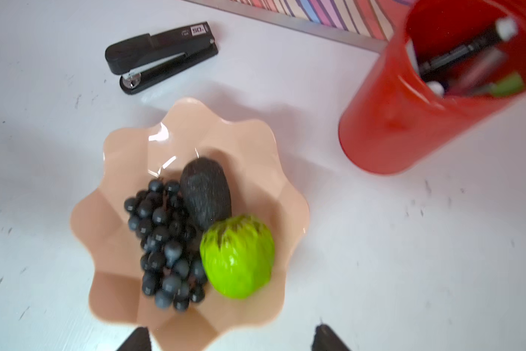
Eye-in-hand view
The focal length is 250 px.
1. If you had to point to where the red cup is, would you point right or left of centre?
right
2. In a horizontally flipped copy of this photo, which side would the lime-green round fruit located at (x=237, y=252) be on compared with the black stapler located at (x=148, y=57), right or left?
left
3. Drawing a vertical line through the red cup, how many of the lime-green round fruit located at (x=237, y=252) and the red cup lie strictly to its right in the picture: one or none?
none
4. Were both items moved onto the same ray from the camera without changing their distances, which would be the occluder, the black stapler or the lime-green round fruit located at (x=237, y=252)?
the lime-green round fruit
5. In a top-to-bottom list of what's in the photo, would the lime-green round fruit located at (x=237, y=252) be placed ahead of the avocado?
no
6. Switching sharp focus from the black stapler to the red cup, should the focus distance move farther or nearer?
nearer
